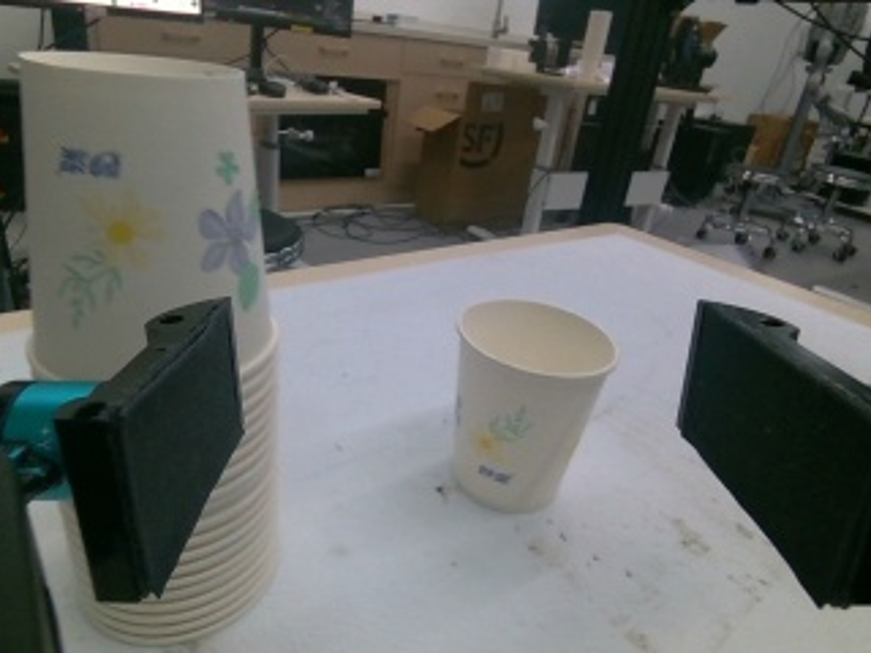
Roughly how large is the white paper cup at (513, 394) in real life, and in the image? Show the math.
Actual span ≈ 9.7 cm
Opposite edges: (468, 494), (553, 308)
Span in pixels = sqrt((553 - 468)^2 + (494 - 308)^2) = 205 px
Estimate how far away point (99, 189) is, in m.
0.135
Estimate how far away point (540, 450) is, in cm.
25.0
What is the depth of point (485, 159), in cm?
262.1
